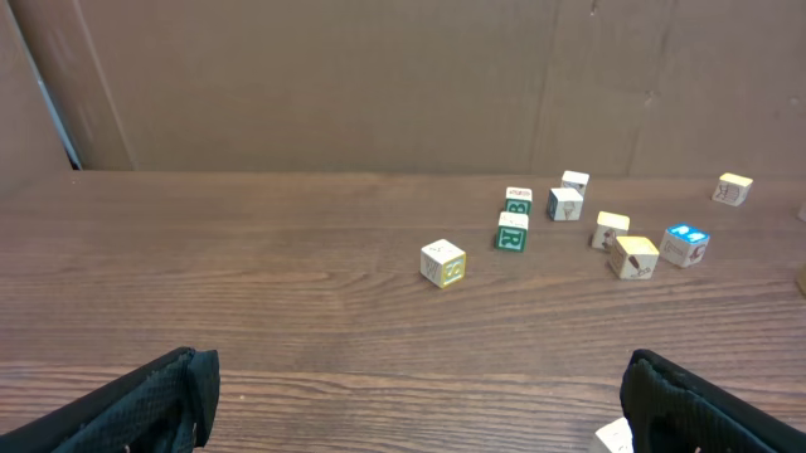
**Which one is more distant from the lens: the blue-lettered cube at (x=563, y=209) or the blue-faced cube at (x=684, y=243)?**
The blue-lettered cube lies farther out.

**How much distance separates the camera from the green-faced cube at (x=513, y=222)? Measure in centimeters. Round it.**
Roughly 43 cm from the viewpoint.

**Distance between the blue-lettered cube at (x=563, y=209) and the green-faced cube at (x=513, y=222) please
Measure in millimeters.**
About 92 mm apart.

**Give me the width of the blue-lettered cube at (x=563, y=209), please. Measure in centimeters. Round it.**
4 cm, roughly.

